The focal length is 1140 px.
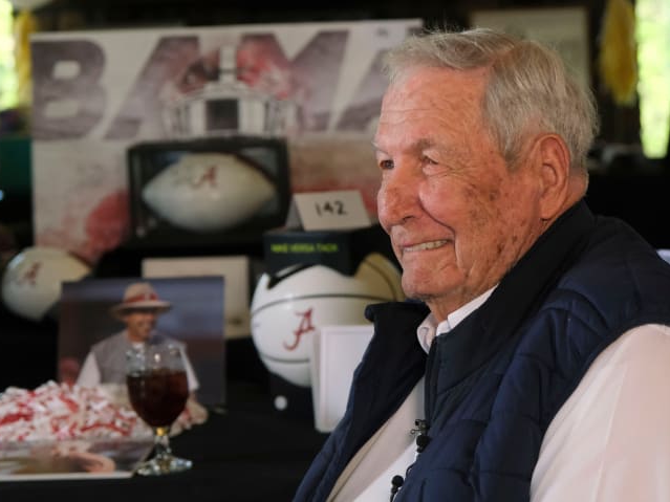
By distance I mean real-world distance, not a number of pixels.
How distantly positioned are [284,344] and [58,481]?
518 millimetres

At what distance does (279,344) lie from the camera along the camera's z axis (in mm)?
1997

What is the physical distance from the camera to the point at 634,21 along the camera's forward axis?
6799 mm

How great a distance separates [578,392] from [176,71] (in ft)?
6.56

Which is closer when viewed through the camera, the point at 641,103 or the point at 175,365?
the point at 175,365

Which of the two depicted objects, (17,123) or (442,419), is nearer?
(442,419)

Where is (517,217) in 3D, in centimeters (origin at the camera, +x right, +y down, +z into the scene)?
(21, -4, 129)

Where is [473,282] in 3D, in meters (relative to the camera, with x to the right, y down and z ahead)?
(0.16, 0.04, 1.31)

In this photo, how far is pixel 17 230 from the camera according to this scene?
11.8 feet

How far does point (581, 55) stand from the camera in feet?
22.6

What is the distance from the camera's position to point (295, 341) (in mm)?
1981

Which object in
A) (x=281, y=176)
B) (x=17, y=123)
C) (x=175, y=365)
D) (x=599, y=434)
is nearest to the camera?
(x=599, y=434)

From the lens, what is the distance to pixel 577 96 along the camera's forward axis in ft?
4.17

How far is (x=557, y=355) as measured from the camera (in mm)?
1135

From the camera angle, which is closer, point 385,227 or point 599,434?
point 599,434

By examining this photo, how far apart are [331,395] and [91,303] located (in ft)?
1.91

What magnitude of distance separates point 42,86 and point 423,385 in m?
1.77

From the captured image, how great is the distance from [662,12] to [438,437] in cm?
790

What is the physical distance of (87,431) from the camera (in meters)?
1.86

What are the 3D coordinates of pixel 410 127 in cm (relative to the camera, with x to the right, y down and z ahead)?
(9, -14, 132)

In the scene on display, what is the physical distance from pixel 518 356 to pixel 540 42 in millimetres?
378

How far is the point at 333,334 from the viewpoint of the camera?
186 cm

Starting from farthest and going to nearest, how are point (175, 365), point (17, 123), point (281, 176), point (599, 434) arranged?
point (17, 123) > point (281, 176) > point (175, 365) > point (599, 434)
